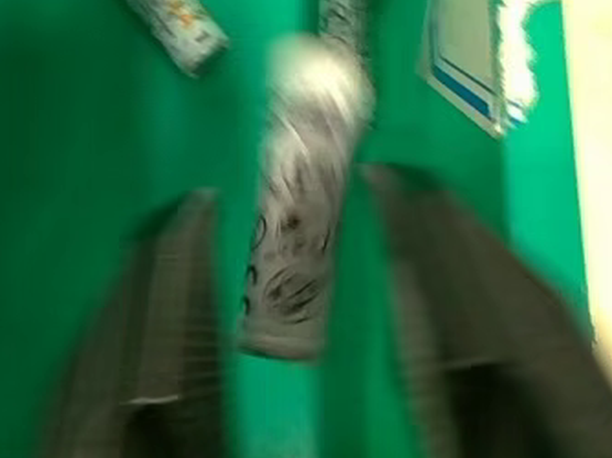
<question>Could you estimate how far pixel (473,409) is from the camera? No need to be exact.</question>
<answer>Roughly 3 inches.</answer>
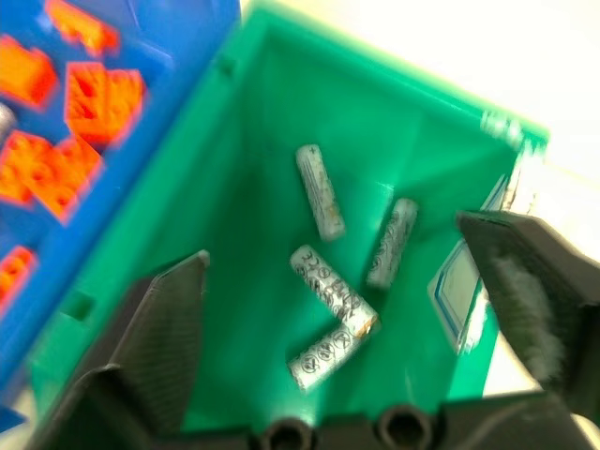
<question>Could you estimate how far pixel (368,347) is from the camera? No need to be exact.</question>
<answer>Roughly 7 inches.</answer>
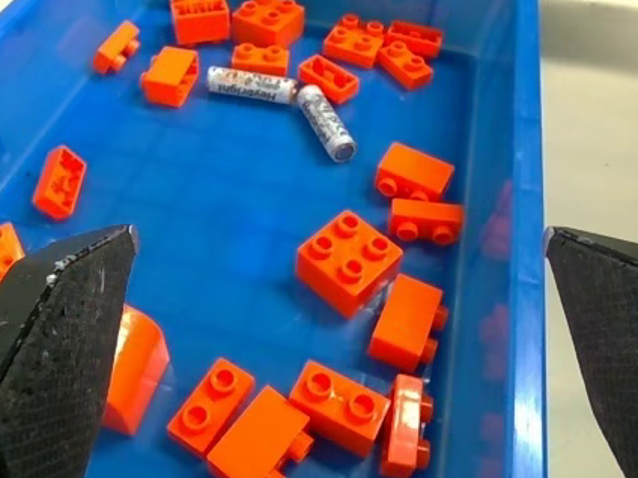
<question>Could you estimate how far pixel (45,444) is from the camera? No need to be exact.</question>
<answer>Roughly 3 inches.</answer>
